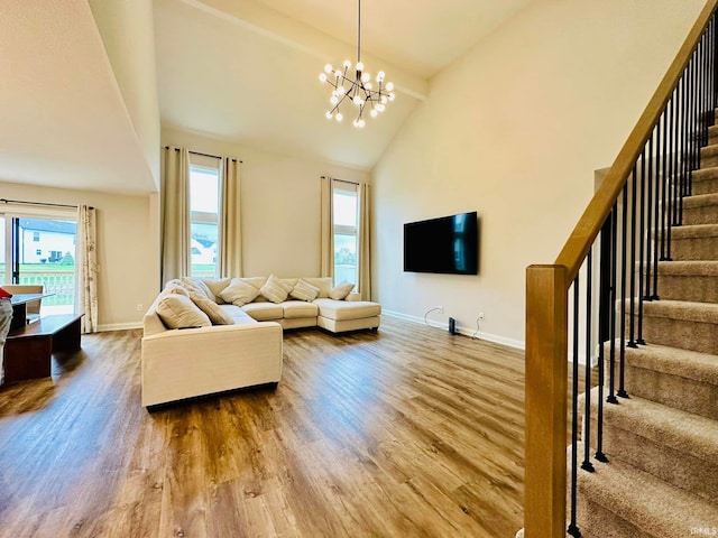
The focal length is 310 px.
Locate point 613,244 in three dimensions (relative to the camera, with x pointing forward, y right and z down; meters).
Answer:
(1.36, 1.13, -0.11)

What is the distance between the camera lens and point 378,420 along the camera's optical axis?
7.68 feet

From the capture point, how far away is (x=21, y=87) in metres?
2.08

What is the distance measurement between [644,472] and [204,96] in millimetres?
6516

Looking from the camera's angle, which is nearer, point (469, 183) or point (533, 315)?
point (533, 315)

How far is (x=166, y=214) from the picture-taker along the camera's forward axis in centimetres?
541

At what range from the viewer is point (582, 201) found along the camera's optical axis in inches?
144

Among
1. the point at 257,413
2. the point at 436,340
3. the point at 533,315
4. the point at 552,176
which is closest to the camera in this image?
the point at 533,315

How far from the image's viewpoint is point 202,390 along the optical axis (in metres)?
2.60

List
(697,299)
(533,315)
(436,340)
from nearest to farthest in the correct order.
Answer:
(533,315)
(697,299)
(436,340)

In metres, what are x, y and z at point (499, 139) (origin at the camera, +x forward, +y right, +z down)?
(4.57, 2.11, -1.94)

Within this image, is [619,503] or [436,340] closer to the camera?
[619,503]

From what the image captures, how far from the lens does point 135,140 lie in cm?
304

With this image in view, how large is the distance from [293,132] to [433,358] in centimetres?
505

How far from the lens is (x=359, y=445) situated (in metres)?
2.03

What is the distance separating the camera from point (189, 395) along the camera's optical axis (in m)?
2.54

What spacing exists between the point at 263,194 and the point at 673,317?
20.7 feet

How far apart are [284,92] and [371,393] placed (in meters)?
5.21

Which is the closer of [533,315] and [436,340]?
[533,315]

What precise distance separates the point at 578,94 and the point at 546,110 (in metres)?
0.36

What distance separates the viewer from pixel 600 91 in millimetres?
3508

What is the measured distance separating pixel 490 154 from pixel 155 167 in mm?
5022

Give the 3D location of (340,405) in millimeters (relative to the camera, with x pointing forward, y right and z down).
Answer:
(2596, -157, 1159)
